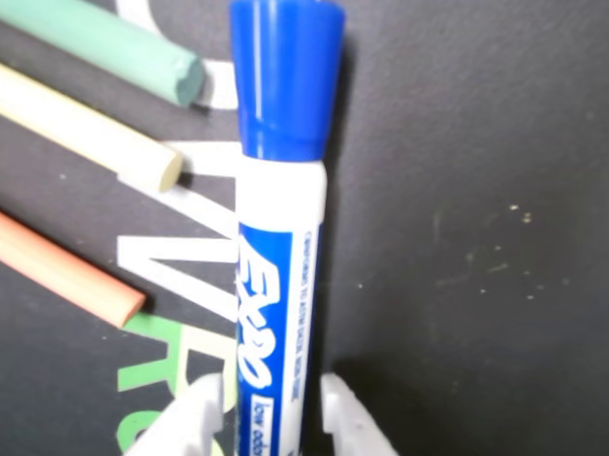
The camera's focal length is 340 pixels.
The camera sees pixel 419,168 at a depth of seven centimetres.
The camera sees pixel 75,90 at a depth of seven centimetres.
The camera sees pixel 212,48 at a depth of six centimetres.
